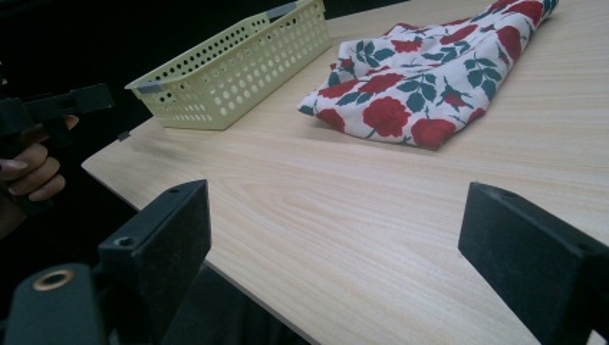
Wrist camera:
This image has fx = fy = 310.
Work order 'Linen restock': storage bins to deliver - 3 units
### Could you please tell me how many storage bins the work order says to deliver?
The work order says to deliver 3 units.

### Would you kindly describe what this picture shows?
A light wood-grain tabletop holds a pale yellow perforated plastic basket and a white cloth printed with red roses and green leaves, with dark gripper jaws in the foreground and a hand holding a dark device at the left.

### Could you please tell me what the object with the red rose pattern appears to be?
A folded floral cloth

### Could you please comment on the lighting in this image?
The tabletop is fairly well lit, while the background beyond it is very dark.

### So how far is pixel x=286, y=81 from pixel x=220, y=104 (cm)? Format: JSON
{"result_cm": 12.4}

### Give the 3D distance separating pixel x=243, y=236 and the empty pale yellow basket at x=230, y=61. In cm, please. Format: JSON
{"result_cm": 26.5}

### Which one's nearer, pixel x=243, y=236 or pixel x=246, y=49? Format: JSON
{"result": "pixel x=243, y=236"}

